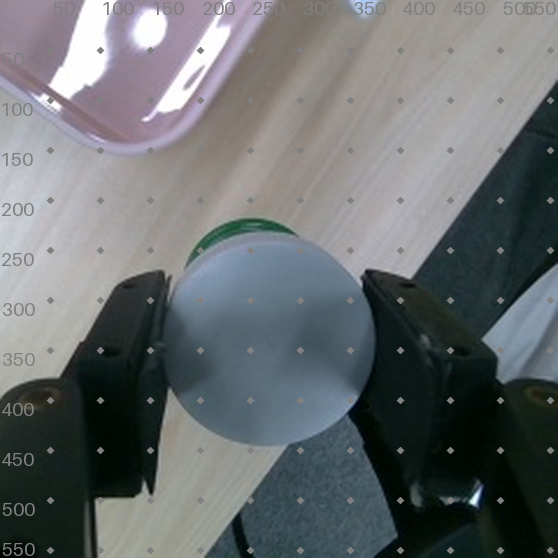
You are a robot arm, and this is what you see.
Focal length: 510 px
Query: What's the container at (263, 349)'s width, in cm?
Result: About 4.0 centimetres across.
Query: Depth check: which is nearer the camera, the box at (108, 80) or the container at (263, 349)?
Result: The container.
